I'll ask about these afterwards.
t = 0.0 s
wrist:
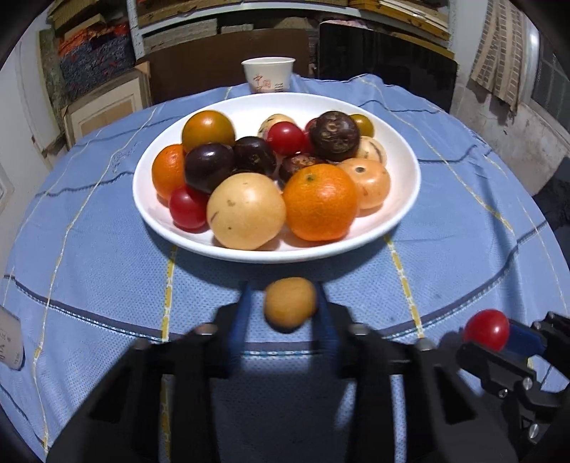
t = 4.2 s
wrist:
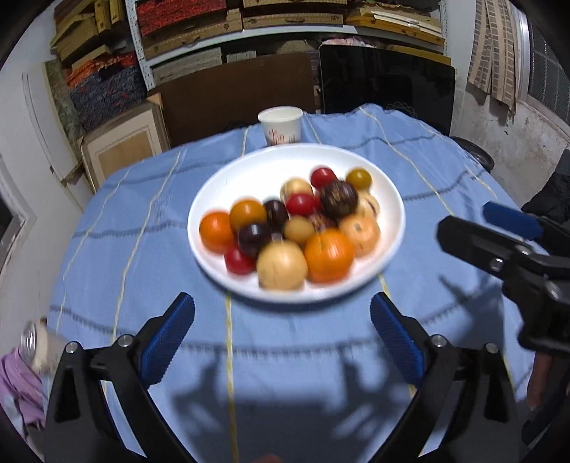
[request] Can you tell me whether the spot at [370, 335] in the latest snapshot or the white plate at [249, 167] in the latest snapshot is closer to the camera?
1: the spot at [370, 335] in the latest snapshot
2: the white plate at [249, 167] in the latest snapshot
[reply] 1
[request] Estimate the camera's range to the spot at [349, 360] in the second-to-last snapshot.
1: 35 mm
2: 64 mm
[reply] 2
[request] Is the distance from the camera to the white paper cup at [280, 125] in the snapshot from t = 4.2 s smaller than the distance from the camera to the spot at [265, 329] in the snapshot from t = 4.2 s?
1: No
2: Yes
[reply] 1
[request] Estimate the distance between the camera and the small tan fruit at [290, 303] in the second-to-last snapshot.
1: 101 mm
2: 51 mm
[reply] 1
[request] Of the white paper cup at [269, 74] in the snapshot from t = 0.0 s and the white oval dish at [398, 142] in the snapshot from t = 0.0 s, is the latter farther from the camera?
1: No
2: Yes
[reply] 1
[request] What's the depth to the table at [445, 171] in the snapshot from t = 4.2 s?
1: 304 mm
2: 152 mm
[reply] 1
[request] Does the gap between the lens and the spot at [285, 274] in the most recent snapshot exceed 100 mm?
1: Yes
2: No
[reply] 1
